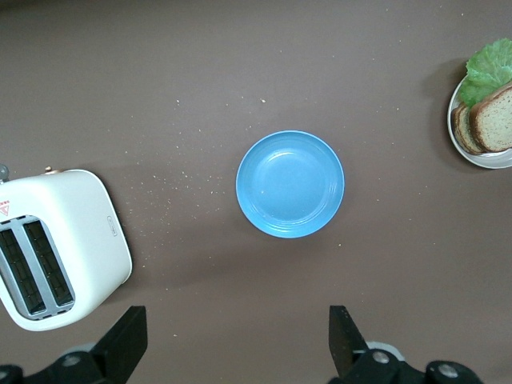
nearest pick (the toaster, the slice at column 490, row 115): the toaster
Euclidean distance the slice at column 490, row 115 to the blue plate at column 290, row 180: 363 millimeters
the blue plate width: 198 millimeters
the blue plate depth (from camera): 581 millimeters
